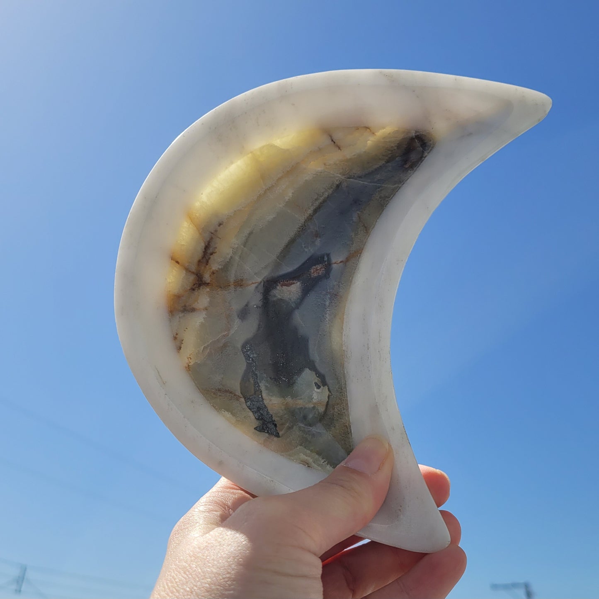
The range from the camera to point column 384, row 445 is 9.1 in.
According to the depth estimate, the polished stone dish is 9.4 in from the camera.
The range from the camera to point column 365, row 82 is 8.3 in.
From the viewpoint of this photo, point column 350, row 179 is 9.1 in away.
